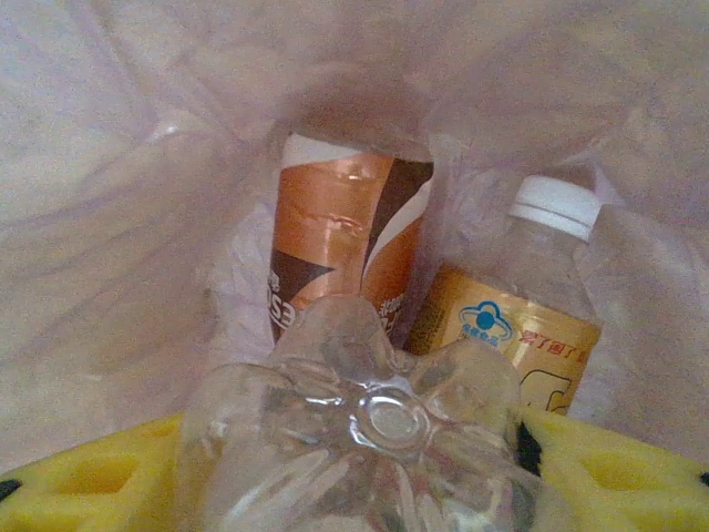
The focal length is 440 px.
distance from camera to the brown-labelled bottle @ (343,255) - 6.1 in
nearer the camera, pixel (362,221) or pixel (188,450) - Pixel (188,450)
pixel (461,463)-pixel (567,369) closer to camera - Pixel (461,463)
extra depth of pixel (277,218) over pixel (347,458) - 3.9 in
sensor-to-pixel (338,143) distance - 5.7 in
Distance (the brown-labelled bottle @ (343,255), pixel (277,218)) - 1.3 in
pixel (188,450) distance from pixel (567,369) - 4.9 in
